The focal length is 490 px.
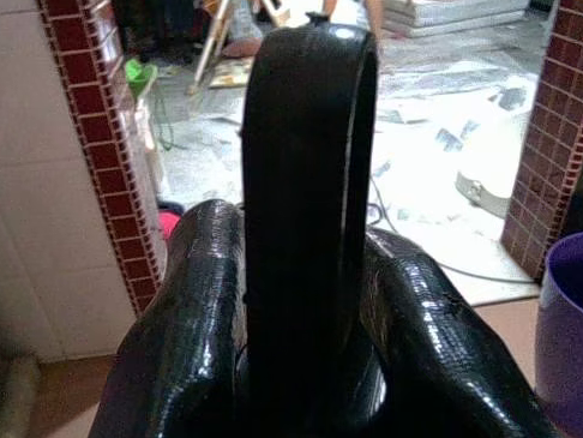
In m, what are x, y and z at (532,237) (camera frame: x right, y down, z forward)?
(0.577, 0.043, 1.210)

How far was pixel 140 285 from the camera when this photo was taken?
993mm

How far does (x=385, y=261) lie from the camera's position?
0.070 meters

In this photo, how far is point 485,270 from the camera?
128.7 centimetres

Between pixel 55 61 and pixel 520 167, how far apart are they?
1058 millimetres

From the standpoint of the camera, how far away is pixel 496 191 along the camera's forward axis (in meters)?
1.435

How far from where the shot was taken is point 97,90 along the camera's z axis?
30.19 inches

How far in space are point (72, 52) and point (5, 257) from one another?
1.459 ft

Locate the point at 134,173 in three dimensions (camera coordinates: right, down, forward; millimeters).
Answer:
(-287, -84, 874)

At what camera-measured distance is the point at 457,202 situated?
153.9cm

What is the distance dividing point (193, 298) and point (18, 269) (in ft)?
3.393

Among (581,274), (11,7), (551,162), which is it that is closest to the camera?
(11,7)

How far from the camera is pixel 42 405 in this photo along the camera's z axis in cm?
100.2

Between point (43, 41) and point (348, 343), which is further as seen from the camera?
point (43, 41)

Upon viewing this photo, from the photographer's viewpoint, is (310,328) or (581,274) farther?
(581,274)

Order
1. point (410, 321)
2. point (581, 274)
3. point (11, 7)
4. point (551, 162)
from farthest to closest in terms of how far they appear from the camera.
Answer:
point (551, 162) > point (581, 274) > point (11, 7) > point (410, 321)

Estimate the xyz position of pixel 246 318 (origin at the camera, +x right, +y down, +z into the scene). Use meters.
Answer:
(-0.006, 0.013, 0.066)

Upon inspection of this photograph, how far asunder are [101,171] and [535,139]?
95.8cm

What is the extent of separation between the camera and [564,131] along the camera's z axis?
3.476ft

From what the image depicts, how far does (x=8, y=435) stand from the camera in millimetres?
887

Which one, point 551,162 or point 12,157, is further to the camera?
point 551,162

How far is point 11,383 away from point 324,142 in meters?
1.124
